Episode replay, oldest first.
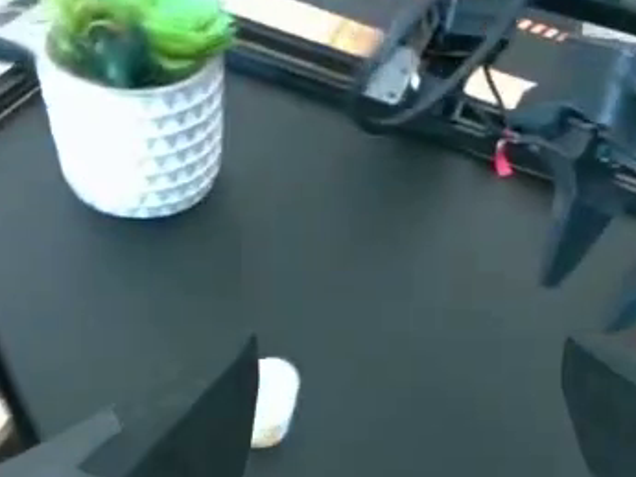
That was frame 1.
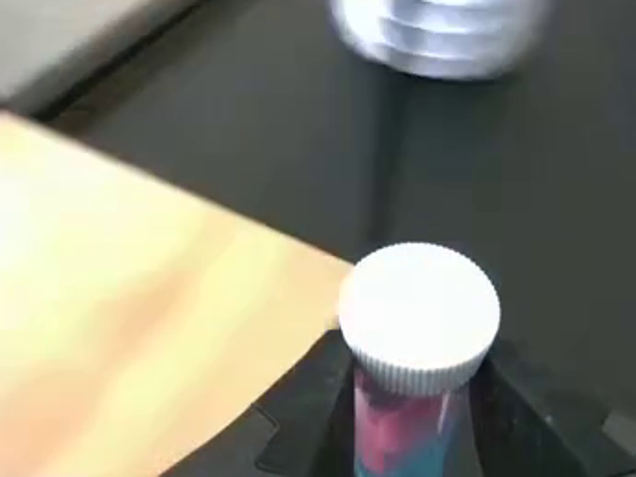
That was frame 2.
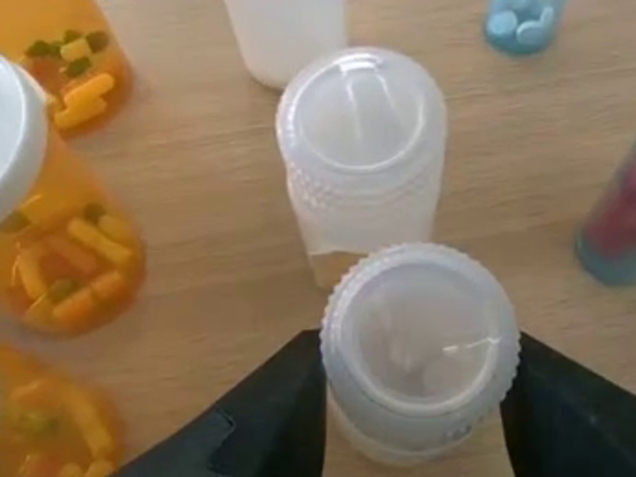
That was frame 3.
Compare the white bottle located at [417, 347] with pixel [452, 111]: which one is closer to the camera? The white bottle located at [417, 347] is closer to the camera.
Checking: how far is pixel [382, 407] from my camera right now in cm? It's about 9.0 cm away.
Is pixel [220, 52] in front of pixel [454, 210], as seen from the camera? no
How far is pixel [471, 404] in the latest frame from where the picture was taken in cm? I'd estimate 8.9 cm.
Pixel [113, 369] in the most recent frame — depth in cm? Roughly 15.8 cm.
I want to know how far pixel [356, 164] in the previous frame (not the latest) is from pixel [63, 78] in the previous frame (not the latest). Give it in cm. ~17.3 cm
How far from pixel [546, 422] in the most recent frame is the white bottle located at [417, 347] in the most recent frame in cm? 2.3 cm
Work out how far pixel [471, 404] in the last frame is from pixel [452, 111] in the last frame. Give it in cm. Around 11.2 cm.
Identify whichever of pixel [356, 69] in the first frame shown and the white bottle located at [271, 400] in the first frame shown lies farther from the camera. That would be pixel [356, 69] in the first frame shown.
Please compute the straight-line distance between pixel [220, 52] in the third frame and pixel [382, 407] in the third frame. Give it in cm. Looks like 14.4 cm.
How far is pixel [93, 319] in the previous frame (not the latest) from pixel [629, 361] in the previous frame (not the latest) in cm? Roughly 21.6 cm.
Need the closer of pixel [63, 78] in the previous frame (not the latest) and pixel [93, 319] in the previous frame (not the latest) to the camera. That would be pixel [93, 319] in the previous frame (not the latest).
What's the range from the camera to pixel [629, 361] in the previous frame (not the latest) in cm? It's about 24.6 cm away.
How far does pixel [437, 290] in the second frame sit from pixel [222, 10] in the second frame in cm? The distance is about 37.9 cm.
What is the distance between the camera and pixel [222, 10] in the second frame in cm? About 42.4 cm.
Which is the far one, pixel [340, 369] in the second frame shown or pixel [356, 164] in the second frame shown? Pixel [356, 164] in the second frame shown is the farther one.
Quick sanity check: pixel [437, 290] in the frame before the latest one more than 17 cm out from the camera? no
